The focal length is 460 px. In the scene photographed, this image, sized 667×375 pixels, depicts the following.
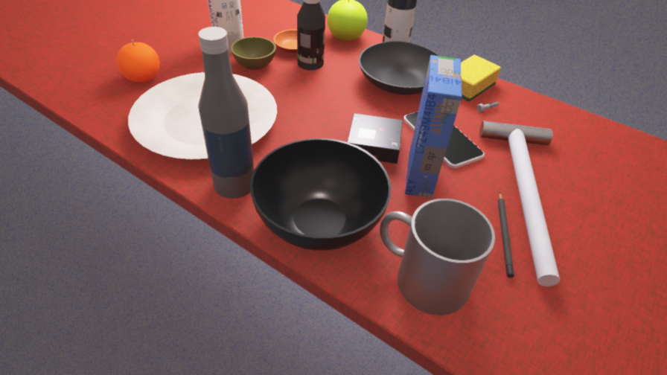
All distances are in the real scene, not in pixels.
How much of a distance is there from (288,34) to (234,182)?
460 mm

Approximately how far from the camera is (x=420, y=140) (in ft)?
1.96

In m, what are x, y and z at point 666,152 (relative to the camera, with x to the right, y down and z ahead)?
(0.552, -0.057, 0.766)

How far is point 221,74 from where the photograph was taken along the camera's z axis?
524mm

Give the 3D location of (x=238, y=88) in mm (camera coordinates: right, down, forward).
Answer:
(-114, -119, 553)

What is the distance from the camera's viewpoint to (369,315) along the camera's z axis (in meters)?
0.53

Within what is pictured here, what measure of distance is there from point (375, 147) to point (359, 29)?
1.174 ft

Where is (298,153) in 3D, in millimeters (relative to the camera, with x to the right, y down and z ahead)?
(-49, -47, 642)

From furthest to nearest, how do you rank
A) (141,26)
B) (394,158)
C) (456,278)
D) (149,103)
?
(141,26) > (149,103) > (394,158) > (456,278)

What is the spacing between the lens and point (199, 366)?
51.88 inches

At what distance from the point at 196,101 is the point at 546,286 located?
0.61 metres

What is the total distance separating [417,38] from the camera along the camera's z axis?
2764 millimetres

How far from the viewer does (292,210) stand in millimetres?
629

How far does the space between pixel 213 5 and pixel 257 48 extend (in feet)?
0.36

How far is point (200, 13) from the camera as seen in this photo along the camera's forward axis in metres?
1.04

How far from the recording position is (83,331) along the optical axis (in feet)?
4.51

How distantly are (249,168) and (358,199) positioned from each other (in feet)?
0.51

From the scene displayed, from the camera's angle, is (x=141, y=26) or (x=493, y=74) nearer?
(x=493, y=74)

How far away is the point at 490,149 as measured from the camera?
74.9cm

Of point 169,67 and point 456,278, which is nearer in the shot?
point 456,278

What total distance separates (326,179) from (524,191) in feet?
0.92

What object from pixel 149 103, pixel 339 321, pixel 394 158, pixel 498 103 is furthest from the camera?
pixel 339 321
